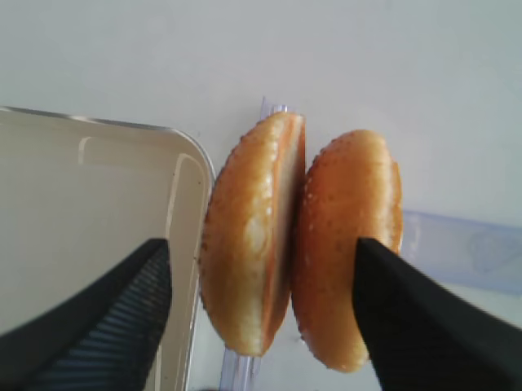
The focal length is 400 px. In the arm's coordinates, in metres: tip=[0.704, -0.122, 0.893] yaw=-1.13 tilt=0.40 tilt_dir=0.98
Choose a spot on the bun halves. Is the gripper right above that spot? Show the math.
Bun halves: at (302, 243)
Where the gripper would land: (263, 262)
Gap right in the picture ~ 0.011 m
Gap up in the picture ~ 0.004 m
Picture right, in the arm's axes = (cos(yaw), sin(yaw)) = (cos(-1.13), sin(-1.13)) = (0.427, -0.904)
Picture up, in the arm's axes = (-sin(yaw), cos(yaw)) = (0.904, 0.427)
Move = gap right * picture right + gap up * picture up = 0.011 * (0.427, -0.904) + 0.004 * (0.904, 0.427) = (0.008, -0.008) m
New position = tip + move = (0.704, -0.122) + (0.008, -0.008) = (0.712, -0.130) m
Distance to move = sqrt(0.008**2 + (-0.008)**2) = 0.011 m
Lined up (within 0.02 m)? 0.011 < 0.02, so yes
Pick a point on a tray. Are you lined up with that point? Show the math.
Tray: at (90, 213)
Where the gripper would land: (263, 262)
Gap right in the picture ~ -0.125 m
Gap up in the picture ~ 0.003 m
Picture right, in the arm's axes = (cos(yaw), sin(yaw)) = (cos(-1.13), sin(-1.13)) = (0.427, -0.904)
Picture up, in the arm's axes = (-sin(yaw), cos(yaw)) = (0.904, 0.427)
Move = gap right * picture right + gap up * picture up = -0.125 * (0.427, -0.904) + 0.003 * (0.904, 0.427) = (-0.051, 0.114) m
New position = tip + move = (0.704, -0.122) + (-0.051, 0.114) = (0.653, -0.008) m
Distance to move = sqrt((-0.051)**2 + 0.114**2) = 0.125 m
Lined up (within 0.02 m)? 0.125 >= 0.02, so no
